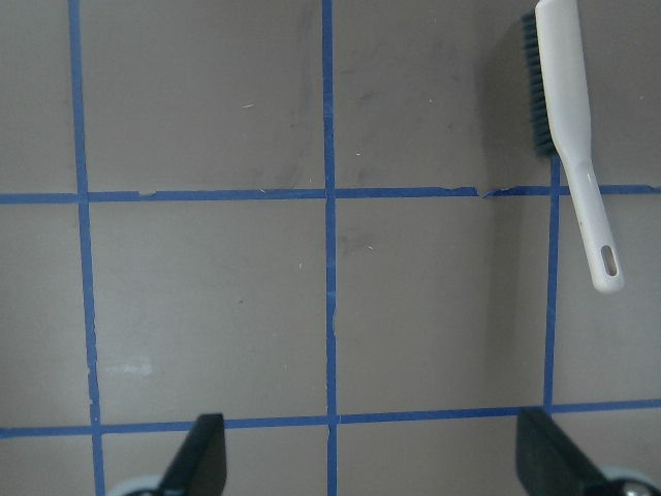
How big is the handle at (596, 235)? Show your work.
Physical size ≈ 12.3 cm
Edges: (578, 161), (611, 292)
Apparent size = √((611 − 578)² + (292 − 161)²) = 135 px
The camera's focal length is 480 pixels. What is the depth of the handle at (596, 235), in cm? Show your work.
Depth = focal length × physical size ÷ apparent size = 480 × 12.3 ÷ 135 = 43.7 cm
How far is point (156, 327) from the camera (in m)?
0.489
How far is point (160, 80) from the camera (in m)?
0.465
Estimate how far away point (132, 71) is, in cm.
46.2
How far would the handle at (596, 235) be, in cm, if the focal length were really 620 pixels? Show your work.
Depth = focal length × physical size ÷ apparent size = 620 × 12.3 ÷ 135 = 56.5 cm
